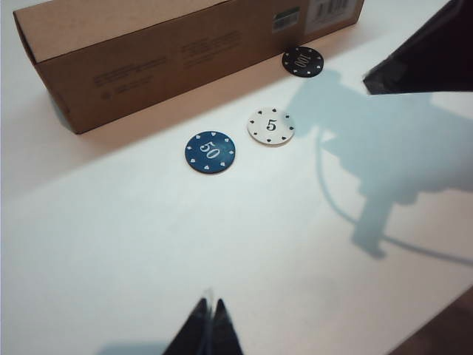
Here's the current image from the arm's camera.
If the photo were rotated 90 degrees clockwise, which would be further right: the white chip near [271, 126] or the black chip near [303, 62]? the black chip
Working up from the photo's lower edge, would the black chip near [303, 62] be met sooner than the white chip near [271, 126]? no
